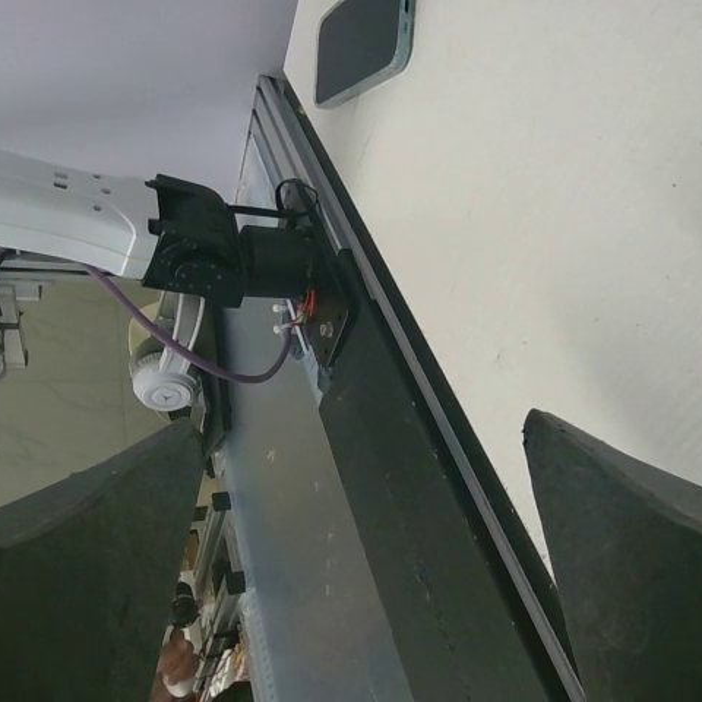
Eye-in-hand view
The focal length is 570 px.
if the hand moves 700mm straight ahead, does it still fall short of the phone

No

